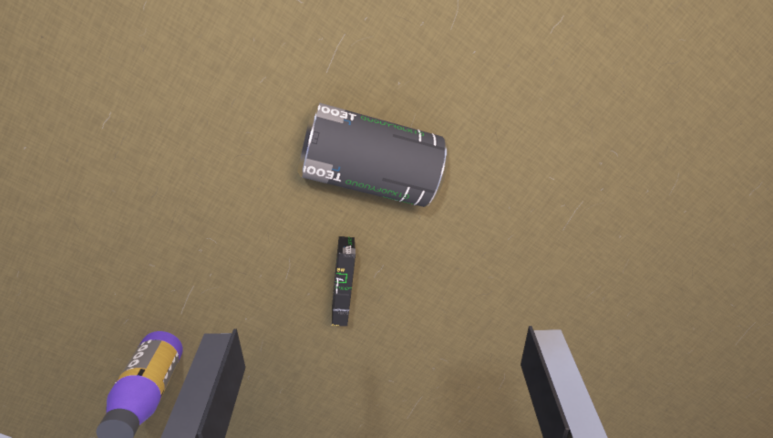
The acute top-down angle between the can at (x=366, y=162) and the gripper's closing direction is 16°.
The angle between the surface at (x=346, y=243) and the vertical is 0°.
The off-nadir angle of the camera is 22°.
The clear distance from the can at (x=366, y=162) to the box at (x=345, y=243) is 0.060 metres.
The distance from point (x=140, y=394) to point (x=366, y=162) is 0.291 metres.
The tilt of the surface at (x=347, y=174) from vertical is 65°.
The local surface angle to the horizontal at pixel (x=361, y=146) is 23°.
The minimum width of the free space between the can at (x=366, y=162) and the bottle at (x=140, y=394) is 0.235 metres.
